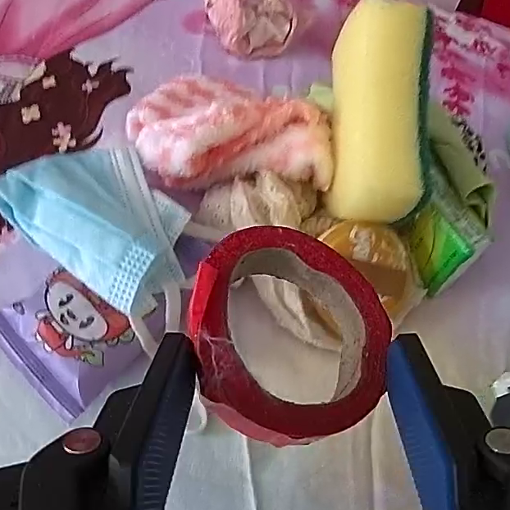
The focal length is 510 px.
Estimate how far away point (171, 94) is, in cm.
26.5
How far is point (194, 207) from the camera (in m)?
0.249
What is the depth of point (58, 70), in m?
0.300
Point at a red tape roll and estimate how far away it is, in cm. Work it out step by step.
Pixel: (290, 255)
Edge pixels: (269, 226), (312, 439)
Size in pixels = √((312 − 269)² + (439 − 226)²) = 217 px
Real size ≈ 5.6 cm
Distance from the camera = focal length × real size ÷ size in pixels = 510 × 5.6 ÷ 217 = 13.2 cm
